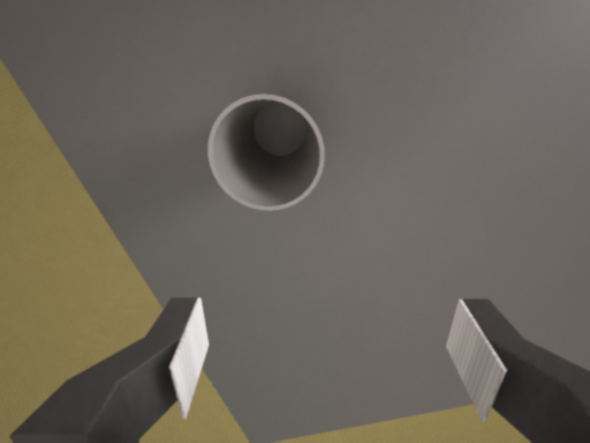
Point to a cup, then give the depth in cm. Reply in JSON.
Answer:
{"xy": [266, 152], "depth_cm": 32.1}

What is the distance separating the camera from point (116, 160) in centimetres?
33.8

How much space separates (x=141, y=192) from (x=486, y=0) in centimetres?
35.3

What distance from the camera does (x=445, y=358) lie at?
0.426m

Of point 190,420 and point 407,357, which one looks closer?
point 407,357

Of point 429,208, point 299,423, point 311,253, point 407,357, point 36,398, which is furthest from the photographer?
point 36,398

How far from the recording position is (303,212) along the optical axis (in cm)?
35.2

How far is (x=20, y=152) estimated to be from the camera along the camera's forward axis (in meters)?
1.256

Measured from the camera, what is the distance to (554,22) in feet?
0.891

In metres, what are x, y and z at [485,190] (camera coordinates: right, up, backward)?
(0.187, 0.030, -0.333)

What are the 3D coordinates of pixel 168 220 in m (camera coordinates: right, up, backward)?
(-0.136, 0.001, -0.364)

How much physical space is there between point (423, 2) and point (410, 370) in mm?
407

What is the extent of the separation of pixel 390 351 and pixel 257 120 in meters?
0.320

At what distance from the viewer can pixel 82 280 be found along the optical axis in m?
1.491

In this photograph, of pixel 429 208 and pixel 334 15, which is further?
pixel 429 208

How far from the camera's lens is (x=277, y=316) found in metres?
0.411

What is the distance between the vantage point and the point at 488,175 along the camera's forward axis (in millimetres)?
326

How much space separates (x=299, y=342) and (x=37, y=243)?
58.03 inches
